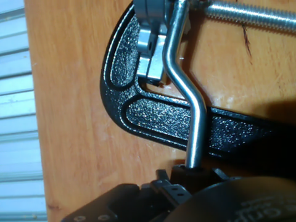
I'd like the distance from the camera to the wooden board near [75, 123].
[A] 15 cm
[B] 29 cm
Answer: [B]
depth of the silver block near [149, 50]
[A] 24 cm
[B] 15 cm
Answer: [A]
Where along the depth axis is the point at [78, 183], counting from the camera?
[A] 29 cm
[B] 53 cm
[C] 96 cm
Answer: [A]
